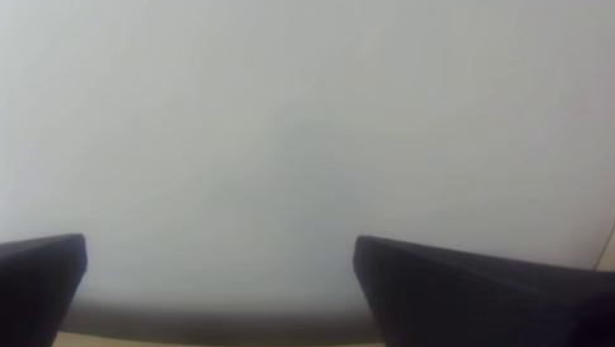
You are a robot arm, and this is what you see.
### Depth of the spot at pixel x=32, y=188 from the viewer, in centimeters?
About 48.9 cm.

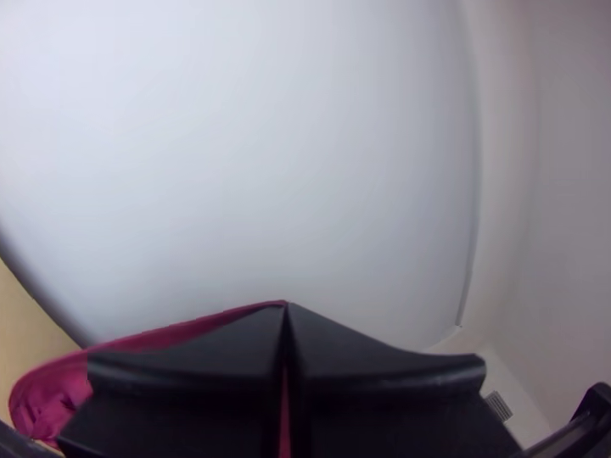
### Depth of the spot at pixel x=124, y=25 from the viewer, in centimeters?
About 37.1 cm.

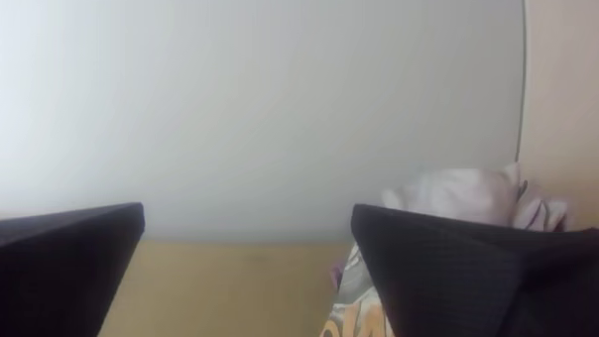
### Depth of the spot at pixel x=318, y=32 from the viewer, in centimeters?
About 58.0 cm.

